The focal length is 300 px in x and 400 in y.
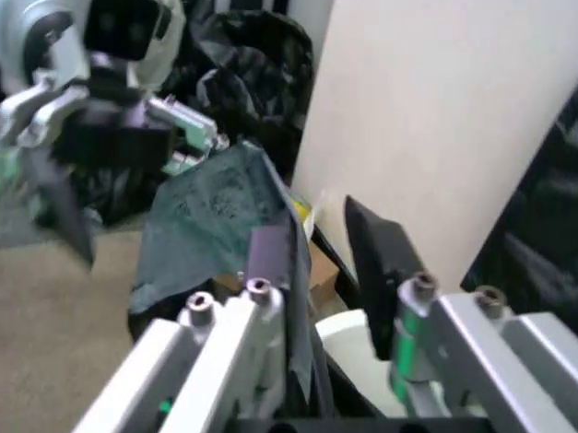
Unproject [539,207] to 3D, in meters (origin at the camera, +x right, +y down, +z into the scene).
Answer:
(0.272, -0.007, 0.323)

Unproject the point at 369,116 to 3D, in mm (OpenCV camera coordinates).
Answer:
(152, -143, 572)

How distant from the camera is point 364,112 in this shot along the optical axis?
1.910ft

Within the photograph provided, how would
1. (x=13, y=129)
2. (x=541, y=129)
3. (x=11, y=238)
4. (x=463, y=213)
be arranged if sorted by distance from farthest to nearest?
(x=11, y=238)
(x=463, y=213)
(x=541, y=129)
(x=13, y=129)

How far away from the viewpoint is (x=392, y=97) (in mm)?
528

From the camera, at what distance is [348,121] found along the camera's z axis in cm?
61.6

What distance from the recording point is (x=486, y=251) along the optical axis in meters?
0.377

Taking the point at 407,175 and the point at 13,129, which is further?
the point at 407,175

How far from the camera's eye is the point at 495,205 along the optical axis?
402mm

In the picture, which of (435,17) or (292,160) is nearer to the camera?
(435,17)

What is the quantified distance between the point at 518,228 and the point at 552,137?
8.0 cm

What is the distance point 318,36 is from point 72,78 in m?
0.855

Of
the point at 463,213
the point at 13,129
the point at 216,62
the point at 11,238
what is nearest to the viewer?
the point at 13,129

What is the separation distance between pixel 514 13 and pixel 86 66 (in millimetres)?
466

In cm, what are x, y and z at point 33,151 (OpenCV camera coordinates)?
(-12.7, -2.4, 14.7)

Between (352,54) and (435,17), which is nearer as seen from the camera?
(435,17)

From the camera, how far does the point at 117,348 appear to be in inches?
17.81

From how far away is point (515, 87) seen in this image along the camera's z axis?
1.233ft

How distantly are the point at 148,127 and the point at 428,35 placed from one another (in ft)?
1.440

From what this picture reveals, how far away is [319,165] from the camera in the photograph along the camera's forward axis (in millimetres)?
705

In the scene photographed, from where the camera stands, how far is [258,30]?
3.051 feet

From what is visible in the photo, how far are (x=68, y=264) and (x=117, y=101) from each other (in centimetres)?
42.3

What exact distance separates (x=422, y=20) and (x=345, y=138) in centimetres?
21.3
